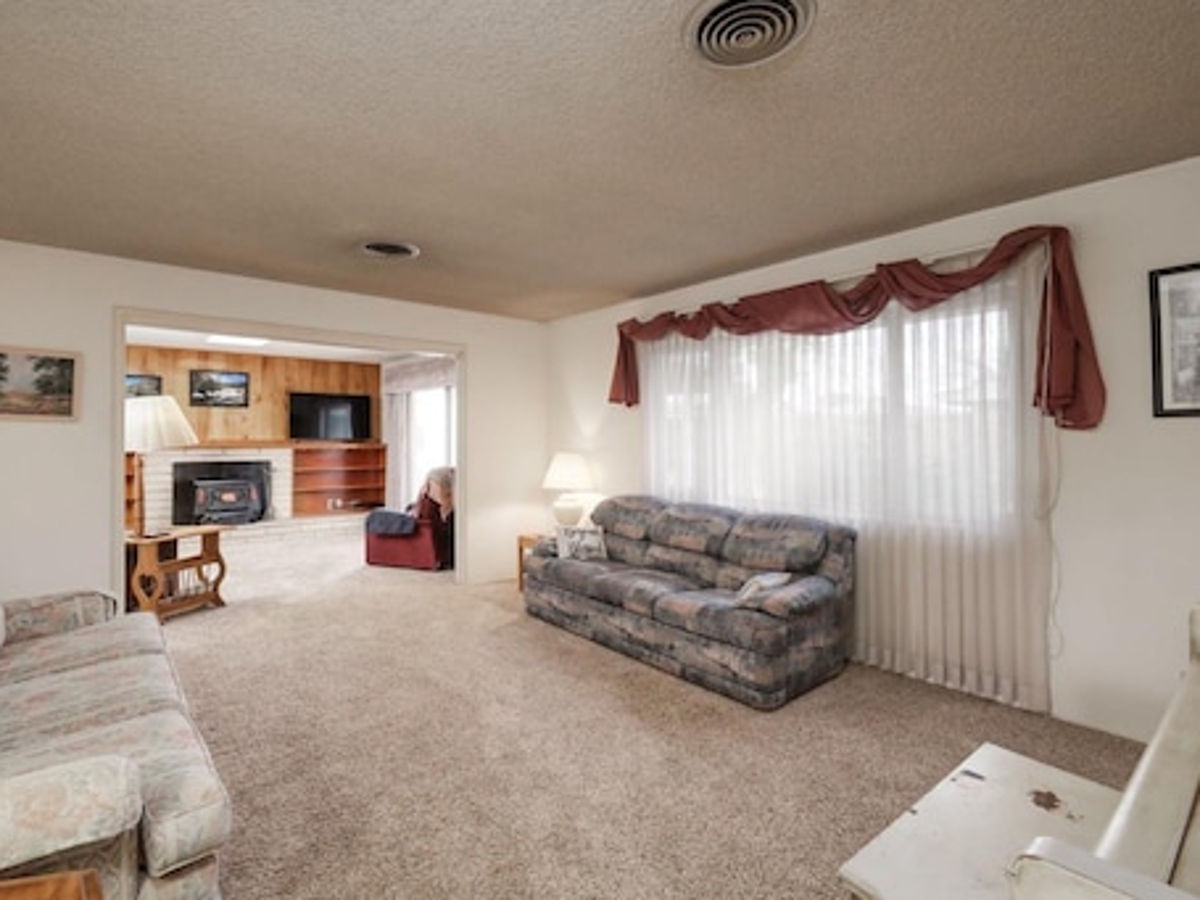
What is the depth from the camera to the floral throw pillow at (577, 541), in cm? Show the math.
Edges: (554, 543), (604, 543)
Actual size parallel to the image plane: about 34.0 cm
Size in pixels = 604 - 554 = 50 px
Focal length: about 620 px
Distance from the camera = focal length * actual size / size in pixels = 620 * 34.0 / 50 = 421.6 cm
